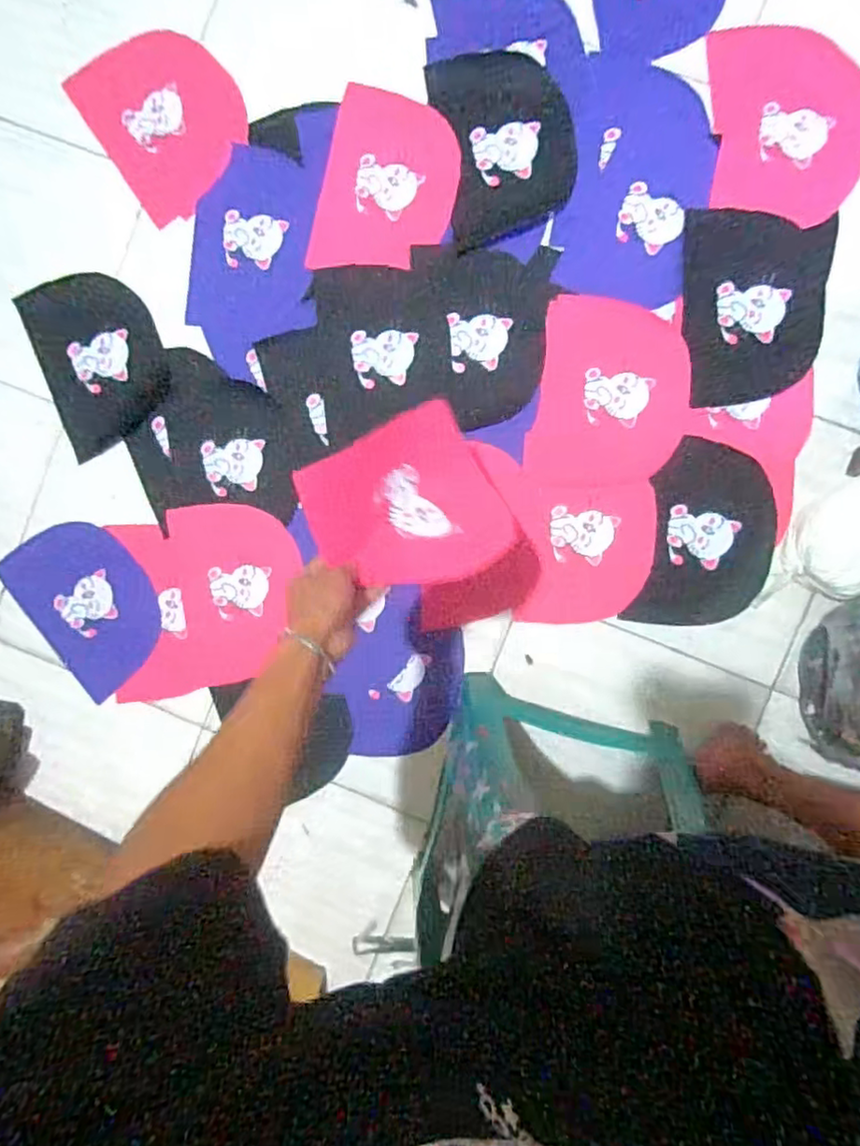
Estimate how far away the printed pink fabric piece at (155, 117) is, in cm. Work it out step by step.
Edge pixels: (90, 62), (192, 215)
Actual span ≈ 29.7 cm
Apparent span = √((192 − 90)² + (215 − 62)²) = 184 px
Focal length ≈ 620 px
Distance from the camera = focal length × actual span / apparent span = 620 × 29.7 / 184 = 100.1 cm
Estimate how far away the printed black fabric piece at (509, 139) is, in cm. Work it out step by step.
Edge pixels: (490, 51), (521, 233)
Actual span ≈ 28.2 cm
Apparent span = √((521 − 490)² + (233 − 51)²) = 185 px
Distance from the camera = focal length × actual span / apparent span = 620 × 28.2 / 185 = 94.5 cm
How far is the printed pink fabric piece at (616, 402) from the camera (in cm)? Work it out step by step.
Edge pixels: (593, 296), (593, 486)
Actual span ≈ 28.9 cm
Apparent span = 486 − 296 = 190 px
Distance from the camera = focal length × actual span / apparent span = 620 × 28.9 / 190 = 94.3 cm
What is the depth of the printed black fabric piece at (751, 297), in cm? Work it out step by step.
Edge pixels: (740, 210), (740, 405)
Actual span ≈ 28.9 cm
Apparent span = 405 − 210 = 195 px
Distance from the camera = focal length × actual span / apparent span = 620 × 28.9 / 195 = 91.9 cm
